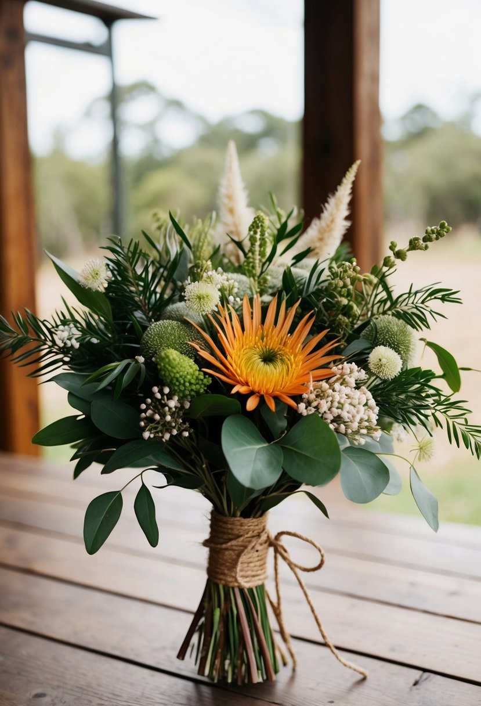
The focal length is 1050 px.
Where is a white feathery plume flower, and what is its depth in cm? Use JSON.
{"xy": [232, 206], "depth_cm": 91.7}
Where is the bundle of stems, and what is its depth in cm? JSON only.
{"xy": [232, 636], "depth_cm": 88.6}
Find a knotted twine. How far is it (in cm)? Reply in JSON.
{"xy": [251, 566], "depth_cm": 88.7}
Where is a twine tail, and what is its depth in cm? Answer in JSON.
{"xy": [304, 589], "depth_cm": 91.2}
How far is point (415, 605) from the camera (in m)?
1.050
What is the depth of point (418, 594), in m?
1.075
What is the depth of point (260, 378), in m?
0.777
